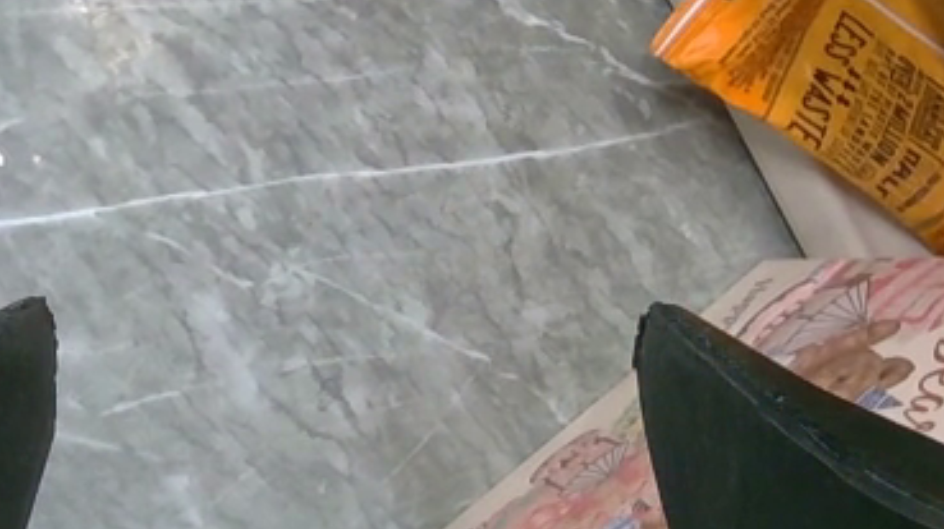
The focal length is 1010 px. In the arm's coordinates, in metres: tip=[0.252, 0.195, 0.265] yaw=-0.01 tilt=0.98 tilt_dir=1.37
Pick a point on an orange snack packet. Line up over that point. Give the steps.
Orange snack packet: at (906, 14)
Spot straight below the gripper: (200, 298)
Gap right in the picture ≈ 0.289 m
Gap up in the picture ≈ 0.121 m
Picture right, in the arm's axes = (cos(yaw), sin(yaw)) = (cos(-0.01), sin(-0.01)) = (1.000, -0.010)
Picture up, in the arm's axes = (-sin(yaw), cos(yaw)) = (0.010, 1.000)
Move = gap right × picture right + gap up × picture up = 0.289 × (1.000, -0.010) + 0.121 × (0.010, 1.000) = (0.290, 0.118) m
Goal = tip + move = (0.252, 0.195) + (0.290, 0.118) = (0.542, 0.313) m
Length of the move = √(0.290² + 0.118²) = 0.313 m
Lined up already (within 0.02 m)? 0.313 ≥ 0.02, so no
